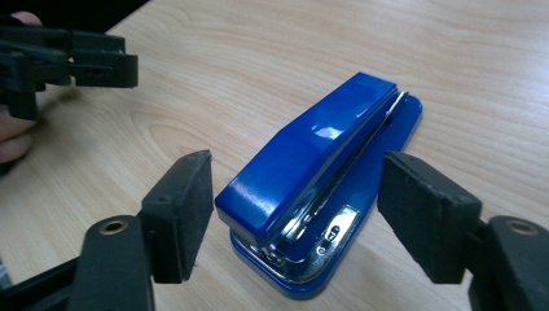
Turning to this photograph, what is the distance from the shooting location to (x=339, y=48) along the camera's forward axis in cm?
22.3

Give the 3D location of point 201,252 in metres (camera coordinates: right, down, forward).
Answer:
(-0.040, 0.054, 0.156)

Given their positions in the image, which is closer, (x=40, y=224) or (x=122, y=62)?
(x=40, y=224)

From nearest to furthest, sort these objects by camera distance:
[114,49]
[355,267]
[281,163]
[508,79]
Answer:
[281,163] < [355,267] < [508,79] < [114,49]

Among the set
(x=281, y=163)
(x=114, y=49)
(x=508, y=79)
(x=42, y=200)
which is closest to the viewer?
(x=281, y=163)

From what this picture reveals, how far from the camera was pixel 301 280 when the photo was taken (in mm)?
129

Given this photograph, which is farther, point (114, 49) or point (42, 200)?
point (114, 49)

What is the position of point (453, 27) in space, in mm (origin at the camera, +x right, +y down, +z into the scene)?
(135, -96, 210)

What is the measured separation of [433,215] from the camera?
2.81 inches

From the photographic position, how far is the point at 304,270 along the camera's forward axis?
13.1cm

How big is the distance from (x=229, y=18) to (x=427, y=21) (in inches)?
7.05

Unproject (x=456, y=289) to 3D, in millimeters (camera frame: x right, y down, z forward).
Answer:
(80, 59, 122)

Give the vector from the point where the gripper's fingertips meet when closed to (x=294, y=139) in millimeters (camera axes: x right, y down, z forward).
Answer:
(0, -13, 8)

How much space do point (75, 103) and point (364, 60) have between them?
256mm

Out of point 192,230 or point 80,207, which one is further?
point 80,207

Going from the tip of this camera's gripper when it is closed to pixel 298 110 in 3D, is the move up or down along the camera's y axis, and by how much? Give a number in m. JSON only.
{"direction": "up", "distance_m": 0.037}

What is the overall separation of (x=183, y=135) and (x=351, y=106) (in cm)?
12.8

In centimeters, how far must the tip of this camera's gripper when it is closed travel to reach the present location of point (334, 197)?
4.3

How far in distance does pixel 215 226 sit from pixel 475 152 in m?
0.151

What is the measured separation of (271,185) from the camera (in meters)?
0.108

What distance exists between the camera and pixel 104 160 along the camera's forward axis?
21.0 cm

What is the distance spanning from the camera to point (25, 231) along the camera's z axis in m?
0.189

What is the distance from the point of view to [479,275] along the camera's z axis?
0.065m

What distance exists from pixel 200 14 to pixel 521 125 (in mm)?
292

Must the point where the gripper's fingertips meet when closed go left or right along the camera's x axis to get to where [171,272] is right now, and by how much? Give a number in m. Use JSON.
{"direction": "left", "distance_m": 0.034}

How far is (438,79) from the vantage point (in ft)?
0.613

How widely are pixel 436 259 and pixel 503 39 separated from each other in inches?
7.91
